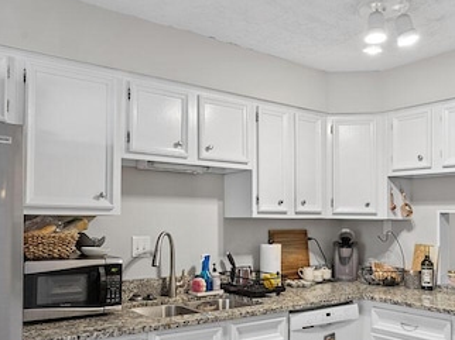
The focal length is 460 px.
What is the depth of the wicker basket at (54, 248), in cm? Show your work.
Endpoints: (23, 247), (76, 245)
Physical size ≈ 25.3 cm
Size in the image = √((76 - 23)² + (247 - 245)²) = 53 px
Depth = focal length · physical size / size in the image = 460 · 25.3 / 53 = 219.6 cm
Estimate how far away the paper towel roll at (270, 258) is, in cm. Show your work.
Endpoints: (270, 243), (270, 273)
Physical size ≈ 21.5 cm
Size in the image = 273 - 243 = 30 px
Depth = focal length · physical size / size in the image = 460 · 21.5 / 30 = 329.7 cm
